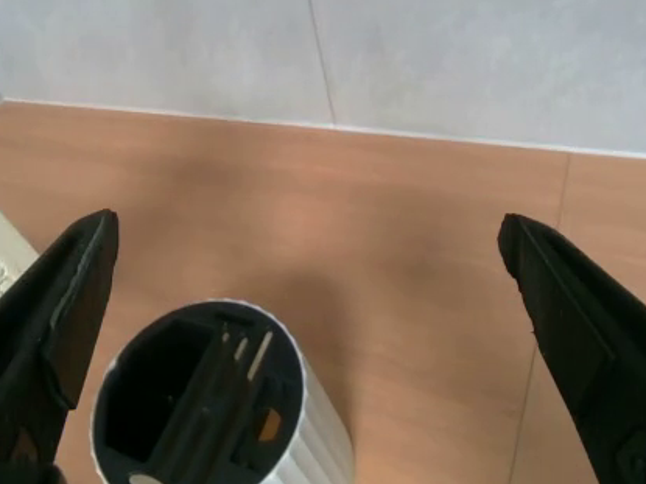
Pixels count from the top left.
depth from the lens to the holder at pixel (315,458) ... 32.6 centimeters.
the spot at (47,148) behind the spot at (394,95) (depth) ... 22.4 centimeters.
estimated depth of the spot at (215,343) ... 33.7 centimeters.
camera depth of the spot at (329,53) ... 69.2 centimeters.
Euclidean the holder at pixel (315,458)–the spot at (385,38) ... 51.2 centimeters.
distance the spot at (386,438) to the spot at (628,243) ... 34.6 centimeters.
